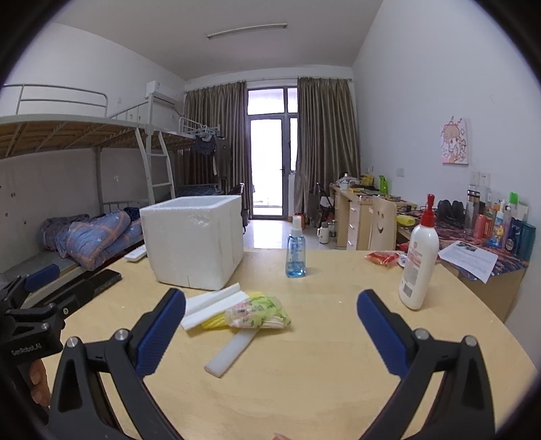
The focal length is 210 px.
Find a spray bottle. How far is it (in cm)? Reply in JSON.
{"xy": [296, 250], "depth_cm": 42.1}
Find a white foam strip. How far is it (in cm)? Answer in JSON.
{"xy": [232, 352], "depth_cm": 22.8}
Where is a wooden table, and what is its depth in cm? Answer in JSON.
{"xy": [304, 389], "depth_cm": 17.7}
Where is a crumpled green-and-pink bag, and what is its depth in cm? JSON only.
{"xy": [259, 313], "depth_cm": 25.9}
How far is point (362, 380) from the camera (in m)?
0.178
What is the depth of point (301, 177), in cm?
357.0
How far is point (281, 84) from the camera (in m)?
3.249
